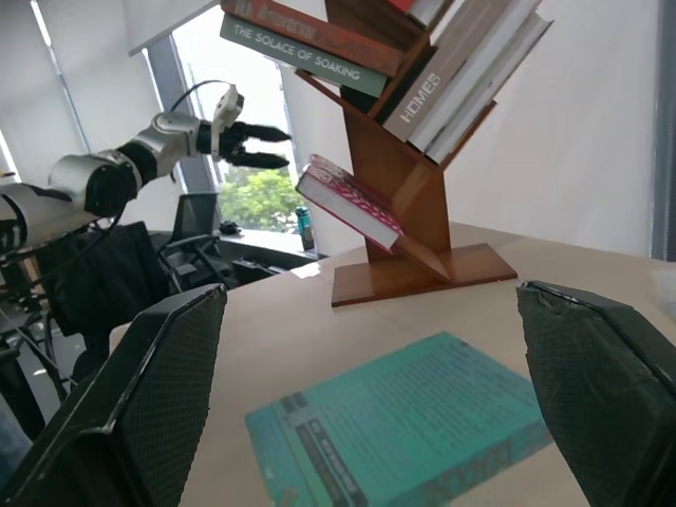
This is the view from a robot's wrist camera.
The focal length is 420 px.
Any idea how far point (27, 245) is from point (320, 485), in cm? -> Approximately 36.9 cm.
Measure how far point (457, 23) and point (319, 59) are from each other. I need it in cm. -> I get 18.0 cm.
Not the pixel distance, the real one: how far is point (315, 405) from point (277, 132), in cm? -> About 42.8 cm.
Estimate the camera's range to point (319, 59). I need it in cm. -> Somewhere near 53.7 cm.
